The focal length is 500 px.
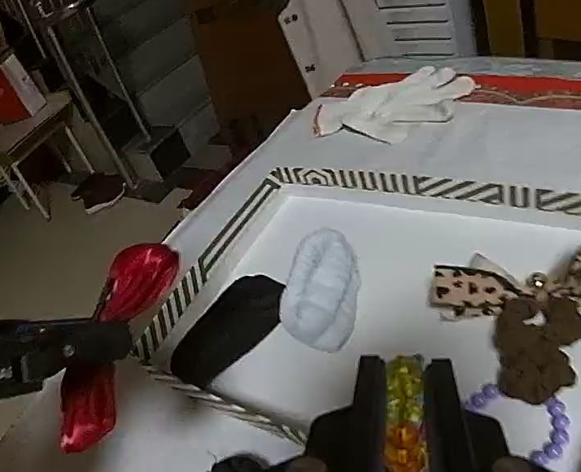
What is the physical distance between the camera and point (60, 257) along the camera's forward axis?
2203mm

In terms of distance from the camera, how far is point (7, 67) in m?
2.304

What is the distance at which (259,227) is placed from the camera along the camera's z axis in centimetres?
47.0

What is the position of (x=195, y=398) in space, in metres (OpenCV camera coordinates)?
(-0.073, 0.117, 0.350)

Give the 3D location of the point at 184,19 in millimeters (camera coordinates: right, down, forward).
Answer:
(-693, -1294, 2789)

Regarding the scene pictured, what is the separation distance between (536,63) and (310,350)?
46.9cm

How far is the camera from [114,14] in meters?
2.843

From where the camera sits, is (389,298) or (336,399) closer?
(336,399)

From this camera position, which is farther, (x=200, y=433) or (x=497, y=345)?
(x=200, y=433)

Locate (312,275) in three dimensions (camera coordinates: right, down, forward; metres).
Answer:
(0.015, 0.027, 0.345)

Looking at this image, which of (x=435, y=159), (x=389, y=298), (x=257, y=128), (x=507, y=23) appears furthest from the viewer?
(x=257, y=128)

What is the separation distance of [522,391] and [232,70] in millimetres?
1121

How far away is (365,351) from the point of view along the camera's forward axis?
13.10 inches

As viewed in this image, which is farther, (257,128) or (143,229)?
(143,229)

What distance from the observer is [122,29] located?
2635 mm

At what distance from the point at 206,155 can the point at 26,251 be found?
1125 millimetres

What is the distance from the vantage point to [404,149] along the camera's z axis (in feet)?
1.631

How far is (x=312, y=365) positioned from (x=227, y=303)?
8.1 cm

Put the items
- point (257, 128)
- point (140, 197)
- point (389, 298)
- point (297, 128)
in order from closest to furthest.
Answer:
point (389, 298) < point (297, 128) < point (257, 128) < point (140, 197)

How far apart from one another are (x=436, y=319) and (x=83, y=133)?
2587mm

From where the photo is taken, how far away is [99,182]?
2.564 m

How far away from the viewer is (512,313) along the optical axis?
285 mm

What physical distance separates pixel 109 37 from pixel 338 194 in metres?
2.609
